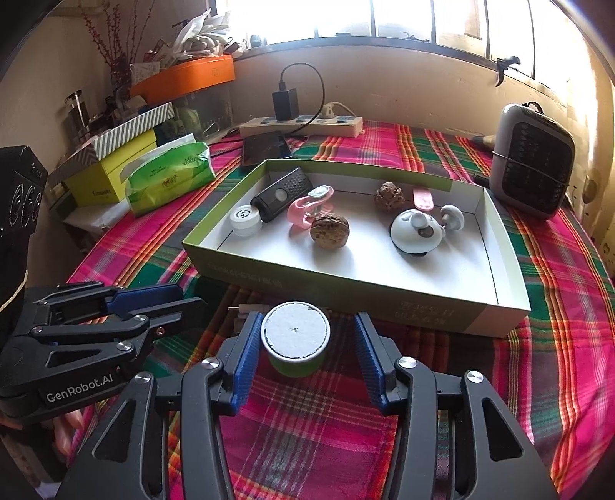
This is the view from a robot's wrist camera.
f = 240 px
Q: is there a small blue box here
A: no
Q: Looking at this photo, what's the depth of the point at <225, 233>? Tell me briefly.
A: Depth: 8.1 inches.
Q: Measure how much further back the tissue pack at pixel <168, 178> is relative to the point at <478, 262>. Tell me briefly.
A: Close to 4.2 inches.
Q: Locate any box with one point.
A: <495, 296>
Q: Can you tell me which is farther away, the point at <439, 190> or the point at <298, 378>? Tell me briefly.
A: That's the point at <439, 190>.
